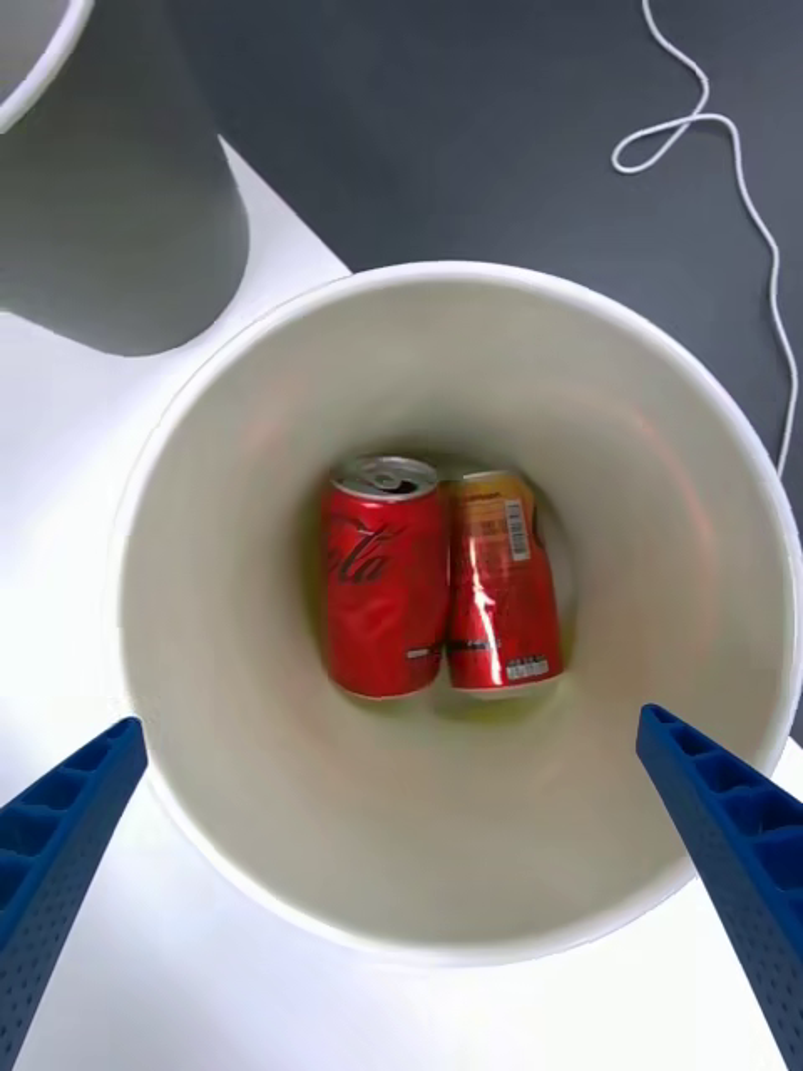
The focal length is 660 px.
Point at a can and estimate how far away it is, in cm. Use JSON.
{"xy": [385, 541], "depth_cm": 31.8}
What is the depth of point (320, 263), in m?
0.457
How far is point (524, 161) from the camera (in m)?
0.689
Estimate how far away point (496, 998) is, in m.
0.411
